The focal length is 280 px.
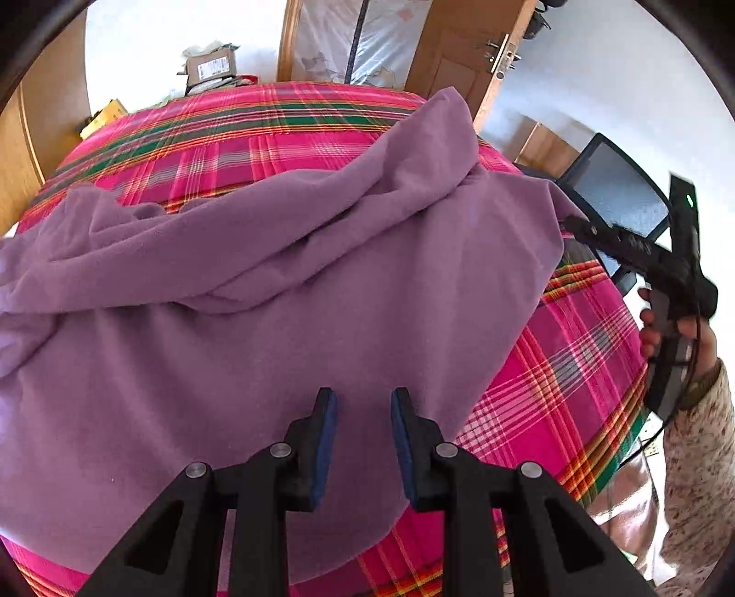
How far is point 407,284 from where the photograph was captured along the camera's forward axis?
155mm

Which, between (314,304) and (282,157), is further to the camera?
(282,157)

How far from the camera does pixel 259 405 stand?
114 mm

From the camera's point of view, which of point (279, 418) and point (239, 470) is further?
point (279, 418)

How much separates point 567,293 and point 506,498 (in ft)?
0.74

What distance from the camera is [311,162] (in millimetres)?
232

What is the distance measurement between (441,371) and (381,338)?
3.4cm

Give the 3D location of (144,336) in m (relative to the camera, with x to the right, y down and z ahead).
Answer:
(-0.112, 0.007, 0.112)

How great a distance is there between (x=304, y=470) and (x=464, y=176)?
247mm

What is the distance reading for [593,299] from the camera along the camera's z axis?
22.2 centimetres

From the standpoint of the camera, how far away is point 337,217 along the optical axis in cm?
15.7

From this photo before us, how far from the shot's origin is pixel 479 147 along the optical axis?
347 millimetres

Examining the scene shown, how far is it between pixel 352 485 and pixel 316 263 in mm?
110

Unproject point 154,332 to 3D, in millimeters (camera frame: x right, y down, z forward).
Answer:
(-106, 5, 114)

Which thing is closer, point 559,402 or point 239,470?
point 239,470

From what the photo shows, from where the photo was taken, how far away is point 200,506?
51 mm

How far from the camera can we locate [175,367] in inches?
4.37
